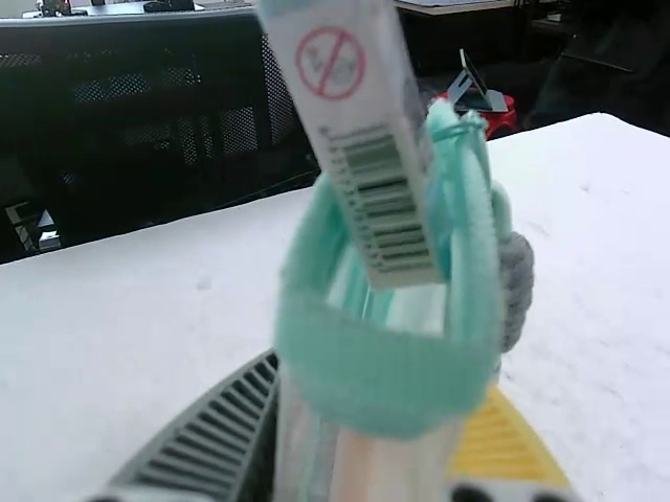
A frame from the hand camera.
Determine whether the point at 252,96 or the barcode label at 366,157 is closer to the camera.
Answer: barcode label at 366,157
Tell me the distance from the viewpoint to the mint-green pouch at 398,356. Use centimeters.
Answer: 7.2
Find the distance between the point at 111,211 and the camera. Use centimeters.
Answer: 65.6
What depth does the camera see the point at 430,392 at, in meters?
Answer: 0.071
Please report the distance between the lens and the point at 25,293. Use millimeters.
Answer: 396
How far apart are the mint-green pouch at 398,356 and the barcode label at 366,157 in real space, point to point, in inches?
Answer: 1.3
